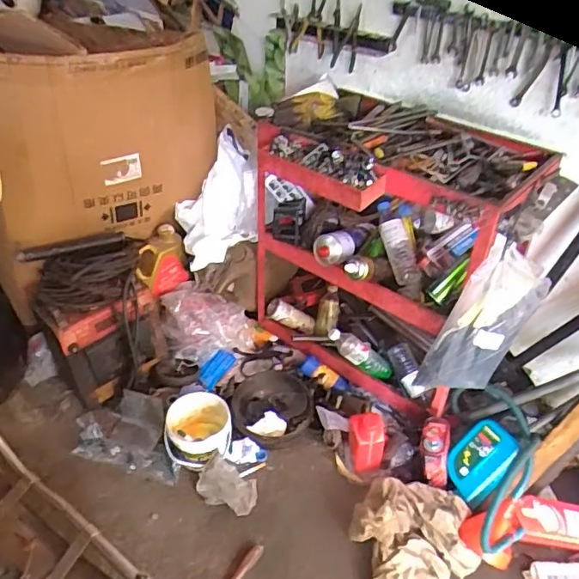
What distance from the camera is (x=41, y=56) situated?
1246 millimetres

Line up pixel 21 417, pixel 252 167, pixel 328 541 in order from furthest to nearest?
pixel 21 417 → pixel 252 167 → pixel 328 541

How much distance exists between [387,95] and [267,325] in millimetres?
766

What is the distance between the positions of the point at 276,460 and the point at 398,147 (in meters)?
0.885

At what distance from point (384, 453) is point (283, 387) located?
1.167 feet

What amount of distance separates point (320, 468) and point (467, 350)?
0.530 meters

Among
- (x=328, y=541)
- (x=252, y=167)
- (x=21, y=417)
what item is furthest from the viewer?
(x=21, y=417)

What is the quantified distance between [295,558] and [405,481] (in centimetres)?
33.6

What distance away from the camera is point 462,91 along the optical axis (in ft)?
4.485

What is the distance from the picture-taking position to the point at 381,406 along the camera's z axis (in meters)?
1.583

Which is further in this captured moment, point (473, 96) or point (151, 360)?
point (151, 360)

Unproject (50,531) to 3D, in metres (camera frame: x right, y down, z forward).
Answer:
(-0.442, 0.446, 1.020)

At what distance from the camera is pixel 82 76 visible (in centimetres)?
126.9

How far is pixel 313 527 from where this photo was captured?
137.1 cm

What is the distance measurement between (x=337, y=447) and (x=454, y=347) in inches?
18.84

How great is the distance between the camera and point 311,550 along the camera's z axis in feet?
4.357

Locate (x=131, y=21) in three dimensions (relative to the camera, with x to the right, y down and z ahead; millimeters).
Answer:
(-433, -738, 1518)

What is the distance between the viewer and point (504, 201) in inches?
43.75

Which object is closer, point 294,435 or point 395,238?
point 395,238

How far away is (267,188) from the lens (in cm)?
148.9

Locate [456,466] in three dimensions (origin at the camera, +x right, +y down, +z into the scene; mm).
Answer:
(419, 445, 1386)

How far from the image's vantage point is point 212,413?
151.8cm

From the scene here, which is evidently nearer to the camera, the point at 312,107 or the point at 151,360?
the point at 312,107
